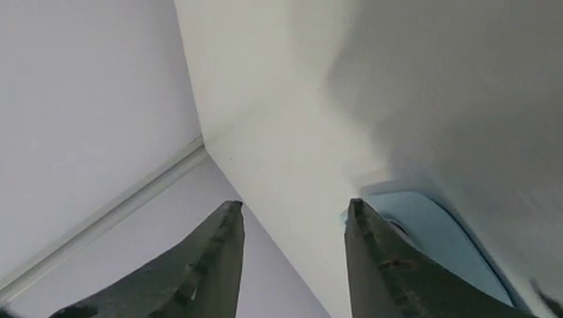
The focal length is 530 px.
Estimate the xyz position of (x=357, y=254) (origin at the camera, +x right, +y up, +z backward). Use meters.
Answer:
(0.017, -0.022, -0.121)

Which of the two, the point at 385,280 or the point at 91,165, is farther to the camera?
the point at 91,165

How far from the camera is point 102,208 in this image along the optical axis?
0.753 meters

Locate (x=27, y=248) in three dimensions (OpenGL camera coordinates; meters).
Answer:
(-0.326, -0.115, -0.698)

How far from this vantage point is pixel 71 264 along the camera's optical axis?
772mm

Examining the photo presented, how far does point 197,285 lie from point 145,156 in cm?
62.1

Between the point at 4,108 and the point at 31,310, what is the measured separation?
1.529 ft

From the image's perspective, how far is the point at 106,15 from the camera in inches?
14.68

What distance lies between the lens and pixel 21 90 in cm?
38.4

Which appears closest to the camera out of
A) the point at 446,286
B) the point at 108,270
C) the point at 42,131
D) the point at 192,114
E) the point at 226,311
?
the point at 446,286

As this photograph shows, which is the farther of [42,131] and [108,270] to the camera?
[108,270]

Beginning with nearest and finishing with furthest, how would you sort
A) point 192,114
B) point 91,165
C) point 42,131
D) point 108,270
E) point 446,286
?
point 446,286 < point 42,131 < point 91,165 < point 192,114 < point 108,270

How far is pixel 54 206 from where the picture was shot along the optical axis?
0.629 m

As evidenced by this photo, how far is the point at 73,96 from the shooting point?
0.437 m

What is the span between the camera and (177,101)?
0.602m

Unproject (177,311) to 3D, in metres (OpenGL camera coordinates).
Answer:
(-0.014, -0.020, -0.072)

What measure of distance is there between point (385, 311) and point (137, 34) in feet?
1.255

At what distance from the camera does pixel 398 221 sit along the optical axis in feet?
0.497

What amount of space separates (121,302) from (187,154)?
2.383 ft

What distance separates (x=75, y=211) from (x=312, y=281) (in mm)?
319

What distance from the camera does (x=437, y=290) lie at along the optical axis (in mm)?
81

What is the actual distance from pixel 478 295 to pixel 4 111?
0.393 metres
